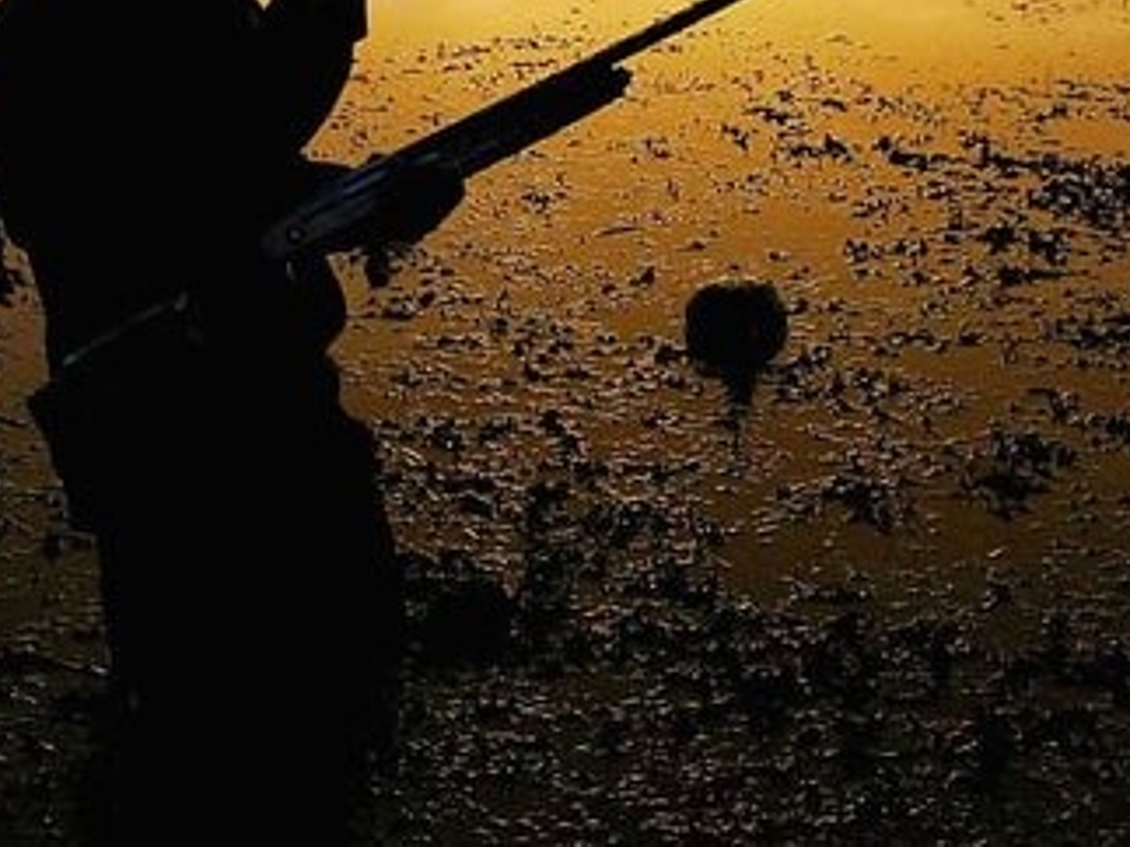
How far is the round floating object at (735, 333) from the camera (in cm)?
616.0
